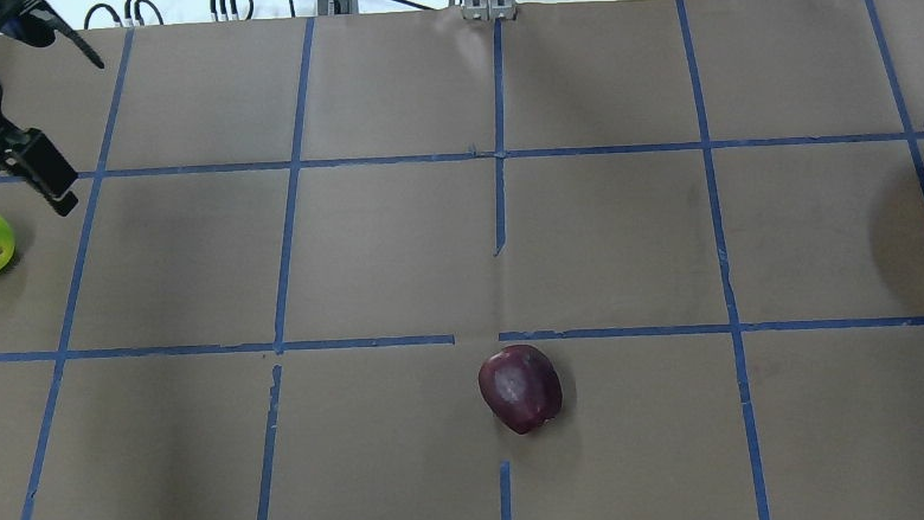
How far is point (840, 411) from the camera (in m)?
0.831
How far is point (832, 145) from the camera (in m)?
0.958
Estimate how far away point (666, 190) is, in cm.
95.0
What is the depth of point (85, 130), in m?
1.038
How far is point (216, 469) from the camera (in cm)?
84.1
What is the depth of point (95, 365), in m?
0.900
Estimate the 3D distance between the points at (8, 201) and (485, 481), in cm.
66.3
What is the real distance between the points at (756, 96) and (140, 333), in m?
0.766
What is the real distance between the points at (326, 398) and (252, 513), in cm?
13.6
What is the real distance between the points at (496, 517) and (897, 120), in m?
0.664
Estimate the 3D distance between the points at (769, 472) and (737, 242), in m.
0.261
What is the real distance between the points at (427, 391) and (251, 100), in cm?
46.0
